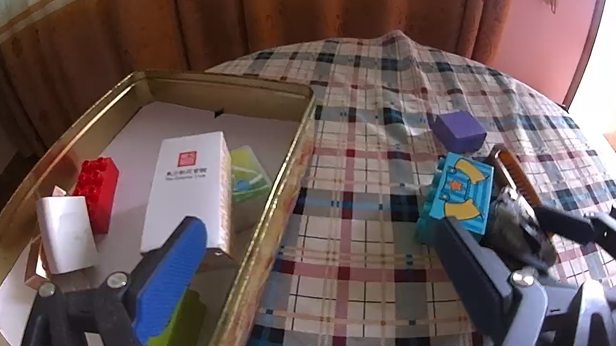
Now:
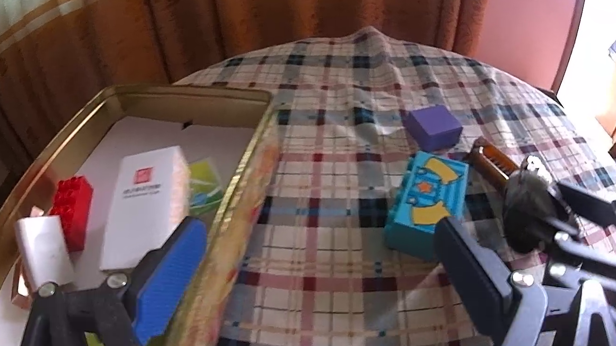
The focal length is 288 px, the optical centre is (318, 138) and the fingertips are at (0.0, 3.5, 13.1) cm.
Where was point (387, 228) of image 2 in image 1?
[420, 223]
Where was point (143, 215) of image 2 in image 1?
[188, 197]
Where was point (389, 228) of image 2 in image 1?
[423, 222]
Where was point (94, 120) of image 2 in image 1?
[121, 102]
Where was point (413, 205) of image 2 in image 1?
[445, 201]
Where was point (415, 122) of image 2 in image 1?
[442, 125]
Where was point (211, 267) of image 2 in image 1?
[258, 252]
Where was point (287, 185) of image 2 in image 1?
[320, 178]
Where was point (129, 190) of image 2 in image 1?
[171, 172]
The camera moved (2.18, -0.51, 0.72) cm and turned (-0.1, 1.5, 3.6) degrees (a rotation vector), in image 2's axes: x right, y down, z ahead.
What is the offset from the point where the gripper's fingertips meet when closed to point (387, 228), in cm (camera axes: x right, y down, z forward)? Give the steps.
In image 1: (420, 223)
Lens distortion: too large to triangulate
Estimated depth ~ 16.2 cm
Right of the camera ~ 4.1 cm
Down from the camera ~ 5.4 cm
Offset = (right, down, depth) - fingertips = (4.1, 5.4, 16.2) - (0.0, 3.5, 13.1) = (4.1, 1.9, 3.1) cm
Is that point where the fingertips would close? no
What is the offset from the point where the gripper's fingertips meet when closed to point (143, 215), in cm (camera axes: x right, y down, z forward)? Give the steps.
In image 1: (188, 197)
Lens distortion: too large to triangulate
Estimated depth ~ 11.9 cm
Right of the camera ~ -8.6 cm
Down from the camera ~ 3.7 cm
Offset = (right, down, depth) - fingertips = (-8.6, 3.7, 11.9) - (0.0, 3.5, 13.1) = (-8.6, 0.2, -1.2) cm
Is that point where the fingertips would close? no
